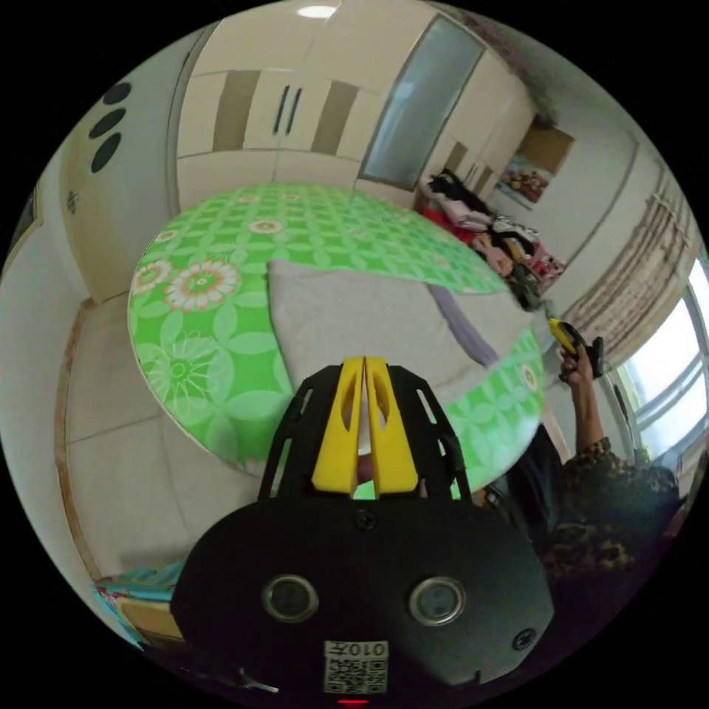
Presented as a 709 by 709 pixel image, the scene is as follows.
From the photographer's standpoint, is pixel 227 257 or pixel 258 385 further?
pixel 227 257

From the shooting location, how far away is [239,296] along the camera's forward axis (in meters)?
0.259

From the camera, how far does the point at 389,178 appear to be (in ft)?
3.267

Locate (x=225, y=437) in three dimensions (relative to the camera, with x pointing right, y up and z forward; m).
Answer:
(-0.123, -0.072, 0.165)

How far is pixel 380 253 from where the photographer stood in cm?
44.7

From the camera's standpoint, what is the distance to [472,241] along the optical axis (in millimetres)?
1443

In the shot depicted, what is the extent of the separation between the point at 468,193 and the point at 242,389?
5.335ft

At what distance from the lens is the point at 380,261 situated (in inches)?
16.72

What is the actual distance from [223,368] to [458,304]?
0.455 meters

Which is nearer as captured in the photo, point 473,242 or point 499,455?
point 499,455

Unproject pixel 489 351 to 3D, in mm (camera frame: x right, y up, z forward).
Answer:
(243, 18, 334)

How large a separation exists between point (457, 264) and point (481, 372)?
464 mm

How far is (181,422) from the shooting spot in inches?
6.12

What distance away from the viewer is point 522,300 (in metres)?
1.358

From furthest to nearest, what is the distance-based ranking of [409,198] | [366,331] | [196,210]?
[409,198]
[196,210]
[366,331]

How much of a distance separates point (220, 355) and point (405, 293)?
292 mm

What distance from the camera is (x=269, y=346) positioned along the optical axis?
233mm

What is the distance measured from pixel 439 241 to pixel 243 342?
0.777 meters

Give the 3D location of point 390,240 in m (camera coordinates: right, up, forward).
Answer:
(0.093, 0.335, 0.516)

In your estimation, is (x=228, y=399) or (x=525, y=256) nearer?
(x=228, y=399)

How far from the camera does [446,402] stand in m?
0.263

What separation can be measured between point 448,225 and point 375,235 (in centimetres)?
104.6

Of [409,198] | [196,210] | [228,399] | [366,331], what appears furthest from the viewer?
[409,198]
